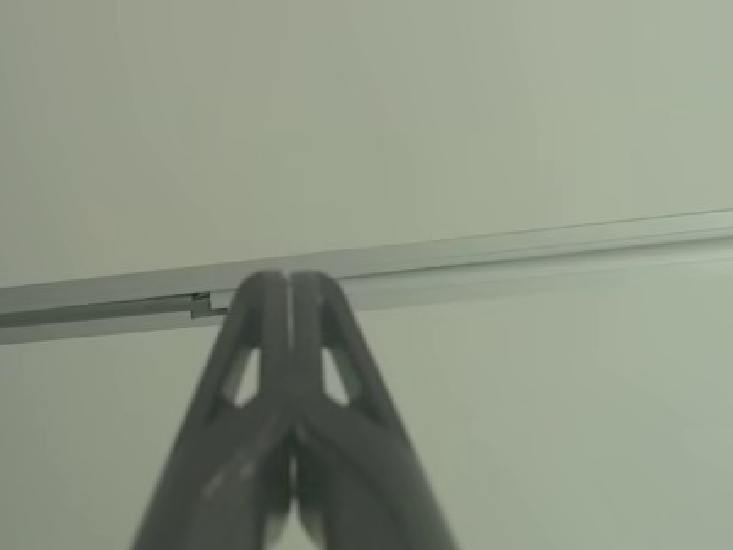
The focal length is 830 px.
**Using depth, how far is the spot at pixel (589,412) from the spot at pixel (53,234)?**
22.9 in

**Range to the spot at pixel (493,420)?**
35.4 in

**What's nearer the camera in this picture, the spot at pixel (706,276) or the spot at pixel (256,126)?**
the spot at pixel (256,126)

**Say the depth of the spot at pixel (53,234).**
27.3 in

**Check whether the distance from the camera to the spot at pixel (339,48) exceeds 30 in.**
nope

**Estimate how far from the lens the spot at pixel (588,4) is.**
26.8 in

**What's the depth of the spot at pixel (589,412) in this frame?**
36.1 in

